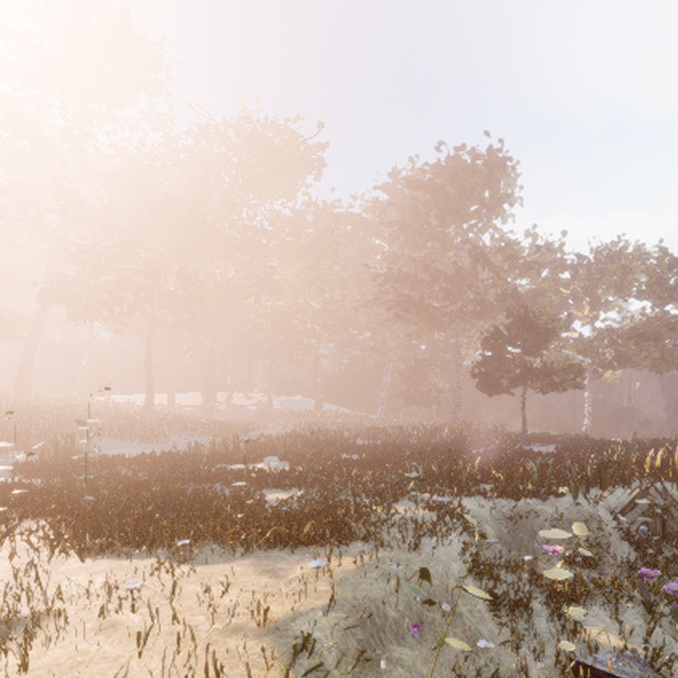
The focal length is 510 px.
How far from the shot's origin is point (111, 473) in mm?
17406

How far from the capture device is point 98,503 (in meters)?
11.5

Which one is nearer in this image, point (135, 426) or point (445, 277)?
point (135, 426)

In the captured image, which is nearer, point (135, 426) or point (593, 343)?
point (135, 426)

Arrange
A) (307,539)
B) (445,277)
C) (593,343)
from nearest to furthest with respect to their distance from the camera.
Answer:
1. (307,539)
2. (445,277)
3. (593,343)

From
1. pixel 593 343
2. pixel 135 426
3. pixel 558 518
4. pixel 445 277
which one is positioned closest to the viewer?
pixel 558 518

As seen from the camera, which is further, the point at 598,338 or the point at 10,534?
the point at 598,338

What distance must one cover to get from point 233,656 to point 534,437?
35.0m

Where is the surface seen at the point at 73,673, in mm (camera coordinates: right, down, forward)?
(-2582, 3288, 5161)

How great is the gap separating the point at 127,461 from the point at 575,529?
19424mm

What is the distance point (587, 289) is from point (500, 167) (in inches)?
598

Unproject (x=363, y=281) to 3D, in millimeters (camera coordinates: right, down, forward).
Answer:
(3170, -6691, 61041)

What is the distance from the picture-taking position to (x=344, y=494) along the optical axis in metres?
13.7

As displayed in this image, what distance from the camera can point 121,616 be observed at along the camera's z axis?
21.1 ft

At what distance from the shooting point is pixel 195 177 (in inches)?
2174

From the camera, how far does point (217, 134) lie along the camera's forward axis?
180 ft

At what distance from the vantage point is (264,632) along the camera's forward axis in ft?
18.7

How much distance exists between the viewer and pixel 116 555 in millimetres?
8735

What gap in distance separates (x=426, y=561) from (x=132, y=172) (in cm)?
5220

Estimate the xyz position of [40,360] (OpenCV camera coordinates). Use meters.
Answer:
(-39.26, 2.99, 71.15)

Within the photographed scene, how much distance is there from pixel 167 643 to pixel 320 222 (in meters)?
77.9

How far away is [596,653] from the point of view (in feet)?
22.3

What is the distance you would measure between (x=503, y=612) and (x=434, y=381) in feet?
162
